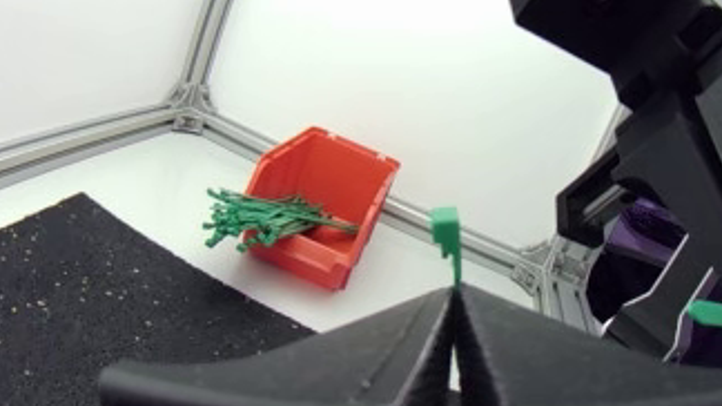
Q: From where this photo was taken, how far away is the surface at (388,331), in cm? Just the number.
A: 7.2
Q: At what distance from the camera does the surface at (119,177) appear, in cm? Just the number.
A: 64.8
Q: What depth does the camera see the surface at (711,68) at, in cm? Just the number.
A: 11.7
